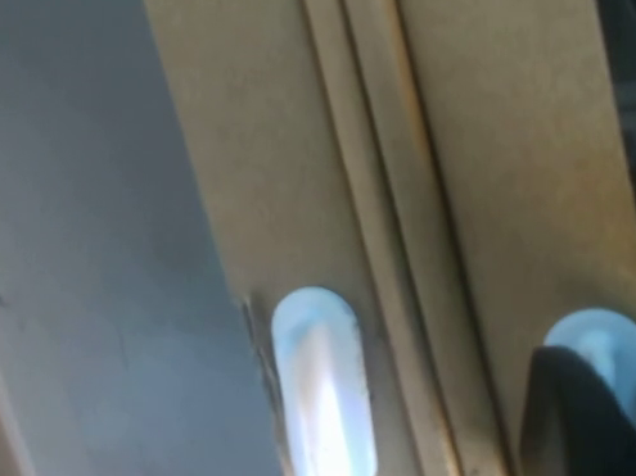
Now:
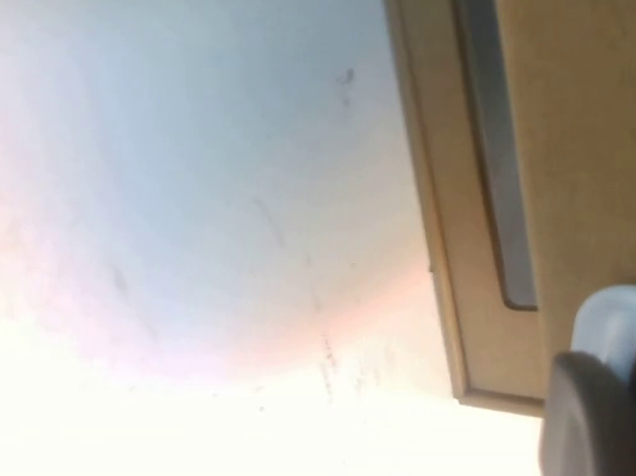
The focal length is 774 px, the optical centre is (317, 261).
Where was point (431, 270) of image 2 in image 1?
out of view
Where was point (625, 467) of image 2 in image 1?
on the gripper
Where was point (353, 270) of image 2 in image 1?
out of view
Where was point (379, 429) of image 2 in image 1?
out of view
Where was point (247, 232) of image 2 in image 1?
out of view
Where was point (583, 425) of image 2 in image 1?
on the gripper
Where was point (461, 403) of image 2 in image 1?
out of view
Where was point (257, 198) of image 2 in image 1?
out of view
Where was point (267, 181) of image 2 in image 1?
out of view
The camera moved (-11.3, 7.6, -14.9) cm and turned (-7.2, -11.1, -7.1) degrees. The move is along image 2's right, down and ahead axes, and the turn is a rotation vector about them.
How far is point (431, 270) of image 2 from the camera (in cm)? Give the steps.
Match in image 1: out of view, so can't triangulate
Depth by eye ≈ 37.9 cm
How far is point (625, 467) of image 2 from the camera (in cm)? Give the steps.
Match in image 1: it moves with the camera, so can't triangulate
Depth by eye ≈ 8.1 cm
